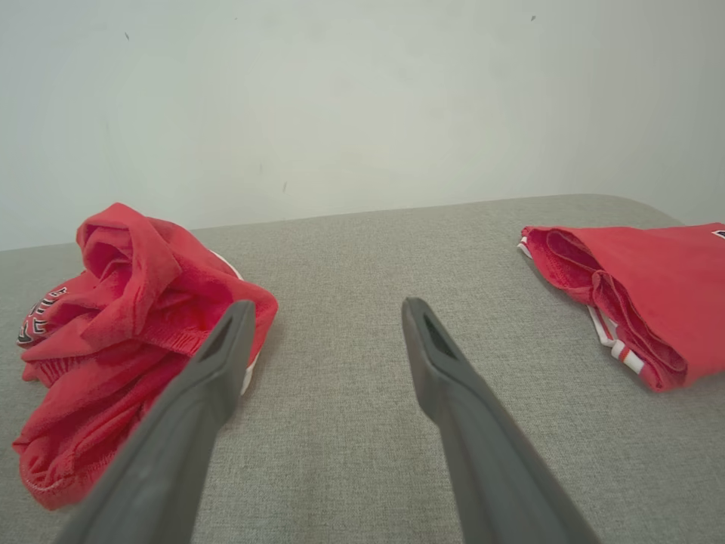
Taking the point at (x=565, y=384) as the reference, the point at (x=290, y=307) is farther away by 0.076 m.
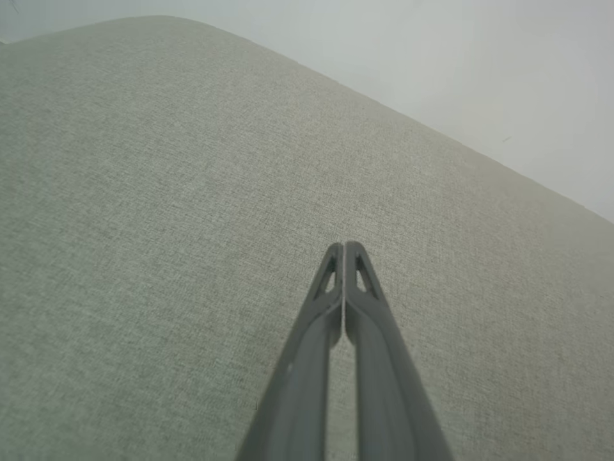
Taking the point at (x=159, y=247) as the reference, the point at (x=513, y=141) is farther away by 0.405 m.
